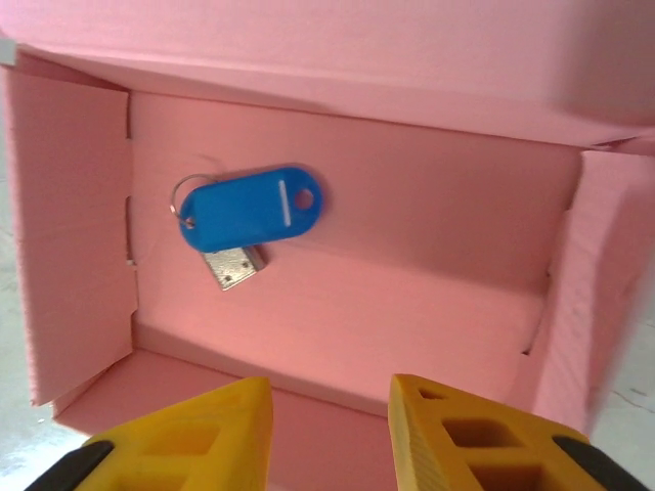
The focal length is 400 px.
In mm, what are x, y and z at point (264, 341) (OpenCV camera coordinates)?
(-22, 35, 149)

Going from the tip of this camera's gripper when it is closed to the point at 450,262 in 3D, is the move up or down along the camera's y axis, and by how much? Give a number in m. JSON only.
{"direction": "up", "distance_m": 0.030}

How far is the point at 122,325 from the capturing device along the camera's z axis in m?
0.15

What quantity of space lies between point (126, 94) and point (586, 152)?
0.460 feet

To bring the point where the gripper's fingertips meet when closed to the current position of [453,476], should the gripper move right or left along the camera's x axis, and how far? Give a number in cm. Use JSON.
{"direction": "right", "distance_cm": 1.6}

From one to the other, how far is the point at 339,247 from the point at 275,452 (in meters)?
0.07

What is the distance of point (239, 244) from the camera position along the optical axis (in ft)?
0.42

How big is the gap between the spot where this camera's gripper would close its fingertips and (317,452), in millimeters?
50

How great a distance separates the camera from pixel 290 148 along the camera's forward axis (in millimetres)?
127

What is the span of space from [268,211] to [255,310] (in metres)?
0.04

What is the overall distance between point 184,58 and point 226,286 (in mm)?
76

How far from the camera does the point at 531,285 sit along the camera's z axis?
118 mm

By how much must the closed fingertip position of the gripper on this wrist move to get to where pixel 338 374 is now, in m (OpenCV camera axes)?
(0.004, 0.011, 0.052)

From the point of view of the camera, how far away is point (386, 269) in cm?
12.9

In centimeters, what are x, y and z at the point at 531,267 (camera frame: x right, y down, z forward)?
(6.1, 0.6, 11.6)

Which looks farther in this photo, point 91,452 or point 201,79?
point 201,79

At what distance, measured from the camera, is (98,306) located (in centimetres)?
13.9

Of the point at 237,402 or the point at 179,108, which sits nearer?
the point at 237,402

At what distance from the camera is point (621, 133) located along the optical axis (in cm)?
8.1

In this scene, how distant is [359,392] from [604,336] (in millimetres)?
85

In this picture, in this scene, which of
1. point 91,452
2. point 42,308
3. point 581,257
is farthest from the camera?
point 42,308

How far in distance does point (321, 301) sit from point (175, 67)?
0.08 m

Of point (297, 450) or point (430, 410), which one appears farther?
point (297, 450)

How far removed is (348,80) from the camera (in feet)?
0.26

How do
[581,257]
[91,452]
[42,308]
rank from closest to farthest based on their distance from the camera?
1. [91,452]
2. [581,257]
3. [42,308]

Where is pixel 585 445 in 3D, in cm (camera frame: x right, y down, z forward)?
(4.0, 3.0, 6.0)

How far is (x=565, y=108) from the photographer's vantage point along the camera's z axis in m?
0.07
